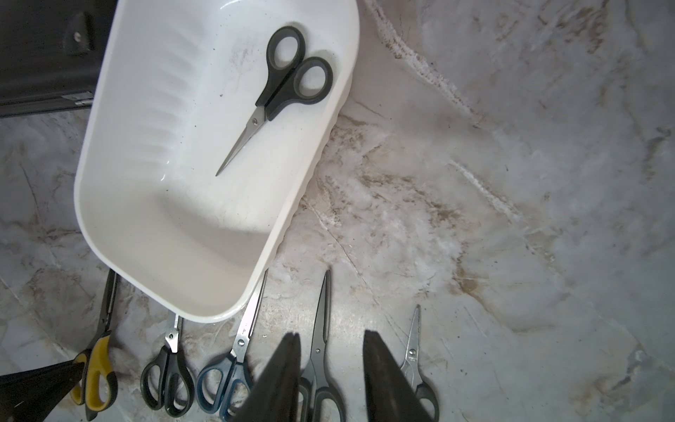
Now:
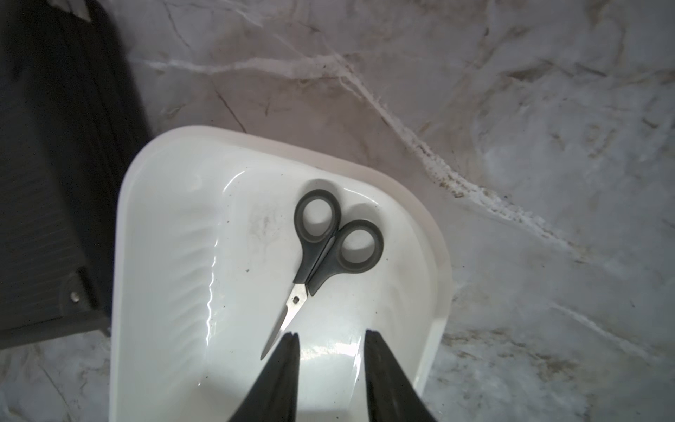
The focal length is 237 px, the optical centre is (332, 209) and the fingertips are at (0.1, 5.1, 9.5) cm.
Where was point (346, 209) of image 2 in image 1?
[310, 51]
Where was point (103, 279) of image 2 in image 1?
[102, 31]
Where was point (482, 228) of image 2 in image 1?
[410, 88]
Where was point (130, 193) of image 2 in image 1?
out of view
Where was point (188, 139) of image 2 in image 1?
out of view
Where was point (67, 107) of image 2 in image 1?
out of view
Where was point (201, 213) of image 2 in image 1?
[194, 29]
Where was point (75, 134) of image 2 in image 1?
out of view
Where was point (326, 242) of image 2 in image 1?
[288, 71]
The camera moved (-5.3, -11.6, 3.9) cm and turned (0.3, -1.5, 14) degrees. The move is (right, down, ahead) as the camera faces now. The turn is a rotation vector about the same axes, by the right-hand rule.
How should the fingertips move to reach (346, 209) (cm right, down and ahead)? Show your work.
Match in image 1: (310, 51)
Lens distortion: small, but non-square pixels can throw off triangulation
Depth by eye ≈ 16.8 cm
Right of the camera = (x - centre x) · depth / focal length = (346 - 332) · 16.8 / 237 = 1.0 cm
Down from the camera = (y - centre y) · depth / focal length = (209 - 209) · 16.8 / 237 = 0.0 cm
Offset = (right, down, depth) - fingertips = (1.0, 0.0, 16.8) - (0.1, 5.1, 9.5) = (0.9, -5.1, 7.3) cm
Between the fingers? no
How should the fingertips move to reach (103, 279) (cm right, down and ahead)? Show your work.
Match in image 1: (102, 31)
Lens distortion: small, but non-square pixels can throw off triangulation
Depth by eye ≈ 13.7 cm
Right of the camera ≈ -13.3 cm
Down from the camera ≈ 3.8 cm
Offset = (right, down, depth) - fingertips = (-13.3, 3.8, 13.7) - (0.1, 5.1, 9.5) = (-13.4, -1.3, 4.2) cm
Between the fingers? no
